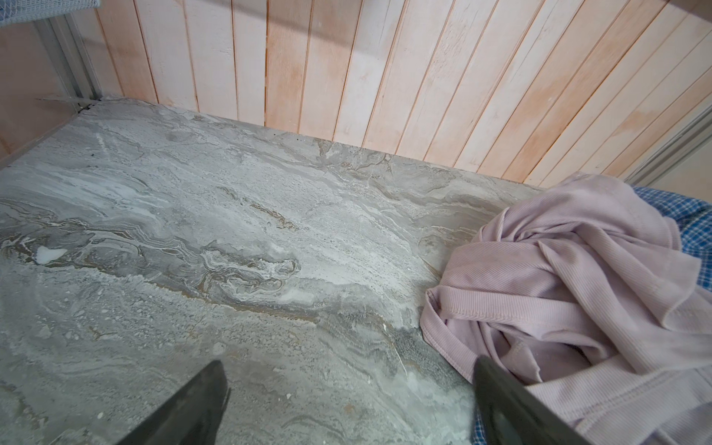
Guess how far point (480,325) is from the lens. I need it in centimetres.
23.7 centimetres
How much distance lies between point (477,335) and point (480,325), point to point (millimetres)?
9 millimetres
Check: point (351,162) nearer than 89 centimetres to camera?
Yes
